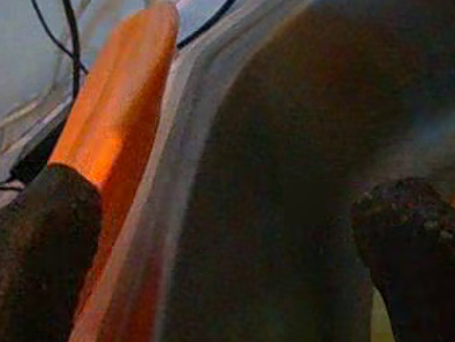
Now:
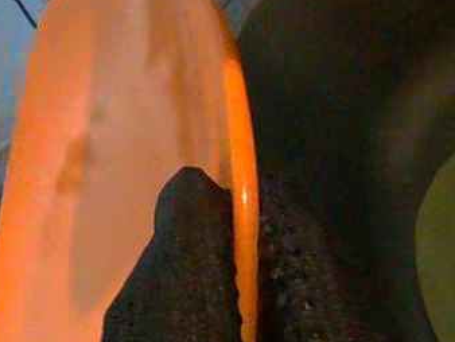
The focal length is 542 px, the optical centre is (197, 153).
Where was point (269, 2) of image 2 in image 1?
[275, 47]
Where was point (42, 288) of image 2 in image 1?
hidden
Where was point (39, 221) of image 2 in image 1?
hidden
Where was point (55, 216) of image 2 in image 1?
hidden
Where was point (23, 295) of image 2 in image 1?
out of view
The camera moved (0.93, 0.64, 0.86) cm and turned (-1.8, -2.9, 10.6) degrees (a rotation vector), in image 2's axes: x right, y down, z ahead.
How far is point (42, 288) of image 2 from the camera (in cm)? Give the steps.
Same point in image 1: hidden, so can't triangulate
Depth ≈ 22.0 cm
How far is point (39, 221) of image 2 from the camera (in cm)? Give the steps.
Same point in image 1: hidden, so can't triangulate
Depth ≈ 23.0 cm
